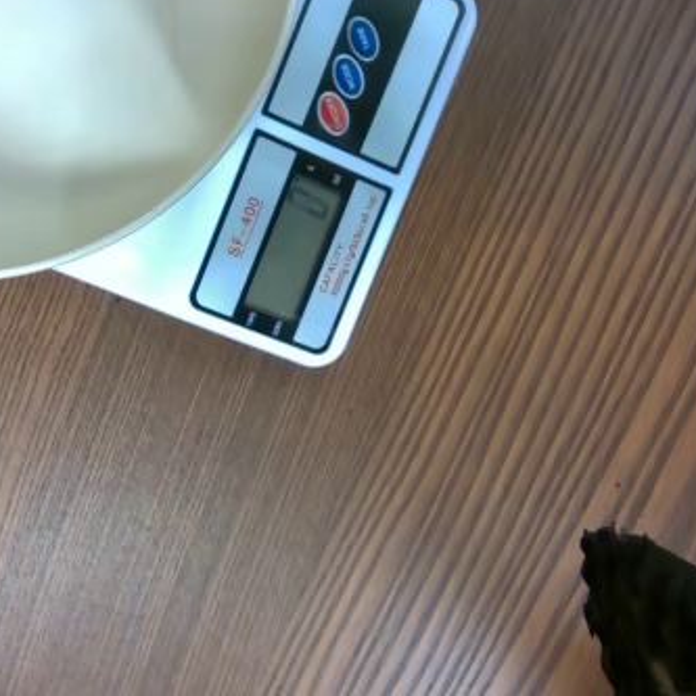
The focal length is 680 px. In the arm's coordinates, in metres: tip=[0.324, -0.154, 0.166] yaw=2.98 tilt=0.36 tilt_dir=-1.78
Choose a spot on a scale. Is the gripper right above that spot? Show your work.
Scale: at (256, 260)
Spot straight below the gripper: (278, 365)
Offset right in the image ≈ -0.009 m
Offset up in the image ≈ 0.042 m
Image right, in the arm's axes = (cos(yaw), sin(yaw)) = (cos(2.98), sin(2.98)) = (-0.987, 0.161)
Image up, in the arm's axes = (-sin(yaw), cos(yaw)) = (-0.161, -0.987)
Move = offset right × image right + offset up × image up = -0.009 × (-0.987, 0.161) + 0.042 × (-0.161, -0.987) = (0.002, -0.043) m
Target = tip + move = (0.324, -0.154) + (0.002, -0.043) = (0.326, -0.197) m
Distance to move = √(0.002² + (-0.043)²) = 0.043 m
Lined up (within 0.02 m)? 0.043 ≥ 0.02, so no
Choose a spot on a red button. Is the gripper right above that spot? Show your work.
Red button: at (335, 118)
Spot straight below the gripper: (278, 365)
Offset right in the image ≈ 0.019 m
Offset up in the image ≈ 0.094 m
Image right, in the arm's axes = (cos(yaw), sin(yaw)) = (cos(2.98), sin(2.98)) = (-0.987, 0.161)
Image up, in the arm's axes = (-sin(yaw), cos(yaw)) = (-0.161, -0.987)
Move = offset right × image right + offset up × image up = 0.019 × (-0.987, 0.161) + 0.094 × (-0.161, -0.987) = (-0.034, -0.090) m
Target = tip + move = (0.324, -0.154) + (-0.034, -0.090) = (0.290, -0.244) m
Distance to move = √((-0.034)² + (-0.090)²) = 0.096 m
Lined up (within 0.02 m)? 0.096 ≥ 0.02, so no
